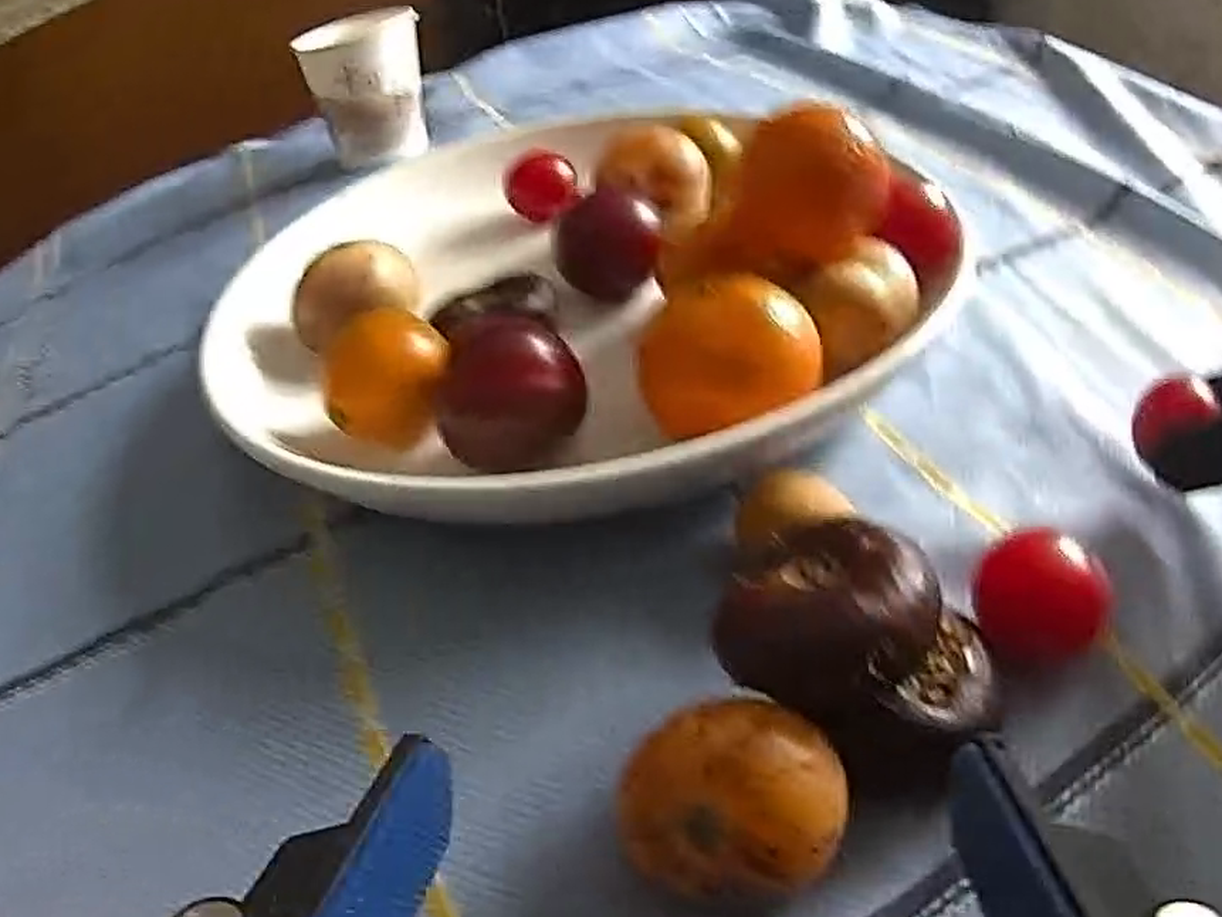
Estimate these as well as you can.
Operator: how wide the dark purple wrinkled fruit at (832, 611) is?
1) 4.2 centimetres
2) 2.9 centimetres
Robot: 1)
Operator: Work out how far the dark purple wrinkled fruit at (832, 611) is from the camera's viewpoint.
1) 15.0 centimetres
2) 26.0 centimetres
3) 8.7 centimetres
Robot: 1)
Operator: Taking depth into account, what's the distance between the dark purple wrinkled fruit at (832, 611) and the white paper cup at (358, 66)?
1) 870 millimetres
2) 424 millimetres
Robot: 2)
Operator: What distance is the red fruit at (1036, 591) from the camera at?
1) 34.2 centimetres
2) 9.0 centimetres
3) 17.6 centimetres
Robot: 3)
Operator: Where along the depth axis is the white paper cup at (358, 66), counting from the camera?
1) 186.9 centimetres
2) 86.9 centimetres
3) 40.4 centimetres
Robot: 3)
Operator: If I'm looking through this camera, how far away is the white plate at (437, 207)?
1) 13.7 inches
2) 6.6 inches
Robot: 1)
